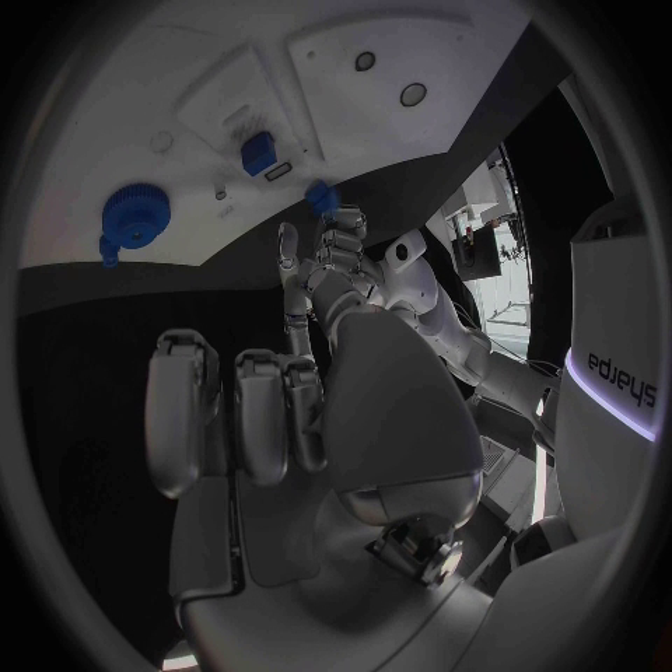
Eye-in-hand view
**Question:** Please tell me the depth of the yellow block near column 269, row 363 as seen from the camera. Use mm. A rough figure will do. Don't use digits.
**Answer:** Yellow block not visible.

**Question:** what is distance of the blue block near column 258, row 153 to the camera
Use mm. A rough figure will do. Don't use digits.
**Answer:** One hundred millimetres.

